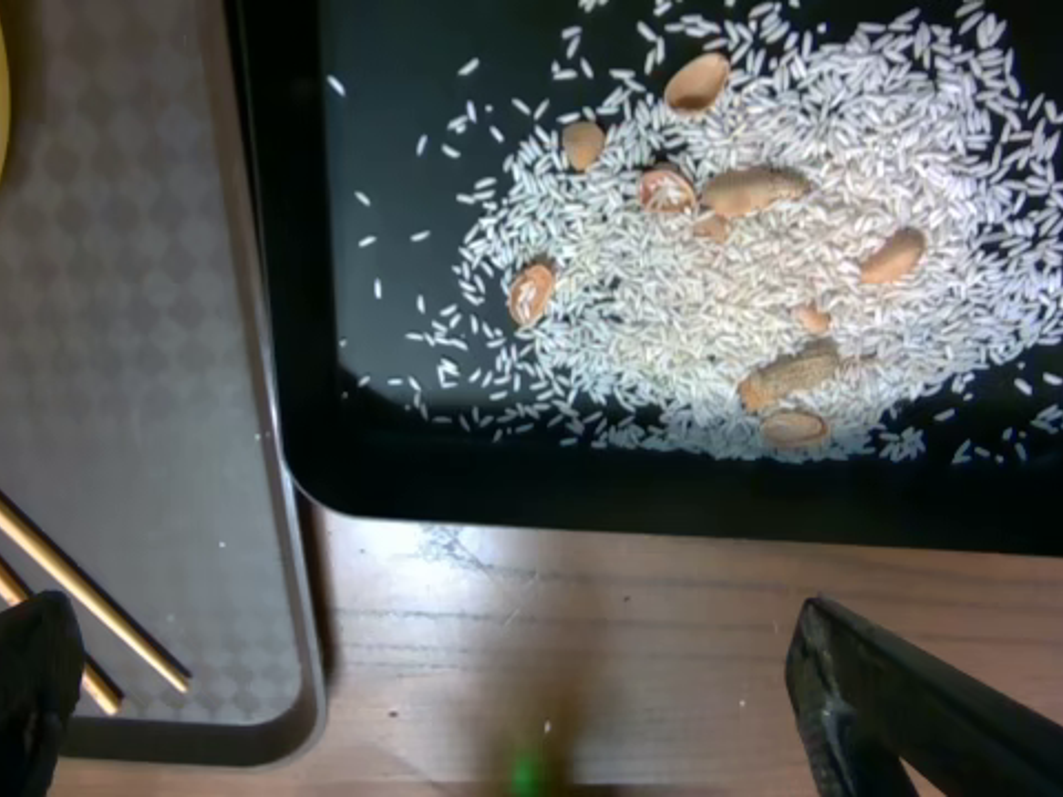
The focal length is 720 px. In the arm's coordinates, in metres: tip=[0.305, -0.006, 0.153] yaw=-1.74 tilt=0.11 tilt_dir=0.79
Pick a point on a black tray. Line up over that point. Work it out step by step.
Black tray: at (390, 466)
Going straight down, the gripper lands at: (472, 329)
Gap right in the picture ≈ -0.027 m
Gap up in the picture ≈ -0.049 m
Picture right, in the arm's axes = (cos(yaw), sin(yaw)) = (cos(-1.74), sin(-1.74)) = (-0.168, -0.986)
Picture up, in the arm's axes = (-sin(yaw), cos(yaw)) = (0.986, -0.168)
Move = gap right × picture right + gap up × picture up = -0.027 × (-0.168, -0.986) + (-0.049) × (0.986, -0.168) = (-0.044, 0.035) m
Goal = tip + move = (0.305, -0.006) + (-0.044, 0.035) = (0.261, 0.029) m
Distance to move = √((-0.044)² + 0.035²) = 0.056 m
Lined up already (within 0.02 m)? 0.056 ≥ 0.02, so no
